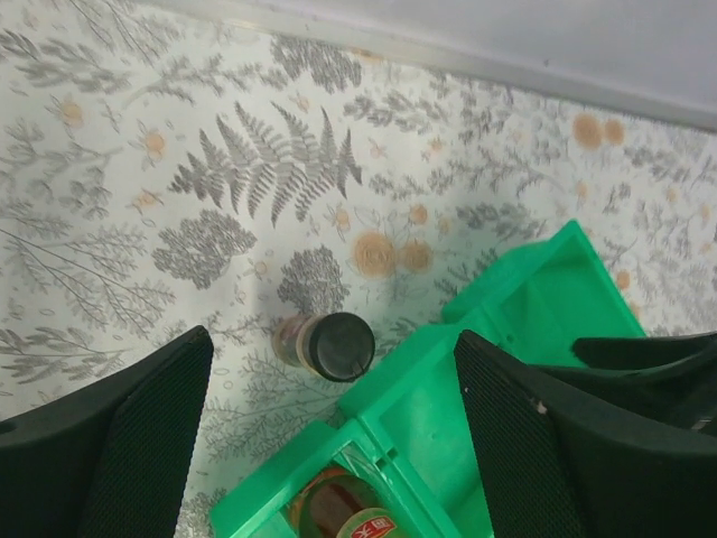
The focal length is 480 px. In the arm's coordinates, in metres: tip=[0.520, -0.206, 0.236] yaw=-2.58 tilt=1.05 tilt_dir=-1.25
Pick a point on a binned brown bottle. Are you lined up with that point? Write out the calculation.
Binned brown bottle: at (344, 512)
Going straight down, the gripper lands at: (223, 334)
Offset right in the picture ≈ 0.048 m
Offset up in the picture ≈ -0.094 m
Picture right, in the arm's axes = (cos(yaw), sin(yaw)) = (cos(-2.58), sin(-2.58)) = (-0.846, -0.533)
Picture up, in the arm's axes = (-sin(yaw), cos(yaw)) = (0.533, -0.846)
Move = offset right * picture right + offset up * picture up = 0.048 * (-0.846, -0.533) + (-0.094) * (0.533, -0.846) = (-0.091, 0.054) m
Goal = tip + move = (0.520, -0.206) + (-0.091, 0.054) = (0.429, -0.152) m
Length of the move = sqrt((-0.091)^2 + 0.054^2) = 0.106 m
Lined up (within 0.02 m)? 0.106 >= 0.02, so no
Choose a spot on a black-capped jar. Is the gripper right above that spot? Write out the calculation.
Black-capped jar: at (324, 344)
Going straight down, the gripper lands at: (223, 334)
Offset right in the picture ≈ 0.042 m
Offset up in the picture ≈ -0.006 m
Picture right, in the arm's axes = (cos(yaw), sin(yaw)) = (cos(-2.58), sin(-2.58)) = (-0.846, -0.533)
Picture up, in the arm's axes = (-sin(yaw), cos(yaw)) = (0.533, -0.846)
Move = offset right * picture right + offset up * picture up = 0.042 * (-0.846, -0.533) + (-0.006) * (0.533, -0.846) = (-0.039, -0.017) m
Goal = tip + move = (0.520, -0.206) + (-0.039, -0.017) = (0.481, -0.223) m
Length of the move = sqrt((-0.039)^2 + (-0.017)^2) = 0.043 m
Lined up (within 0.02 m)? 0.043 >= 0.02, so no
